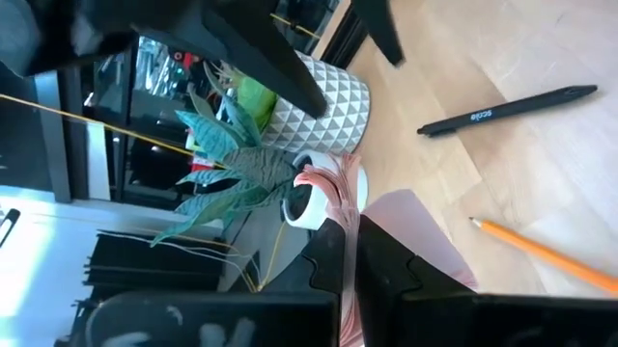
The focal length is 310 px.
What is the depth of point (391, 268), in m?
0.067
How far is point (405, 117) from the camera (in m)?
0.353
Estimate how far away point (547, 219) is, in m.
0.201
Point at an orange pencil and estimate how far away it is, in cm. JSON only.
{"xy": [577, 269], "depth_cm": 18.0}
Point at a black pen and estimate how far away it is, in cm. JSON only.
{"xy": [558, 96], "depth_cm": 20.4}
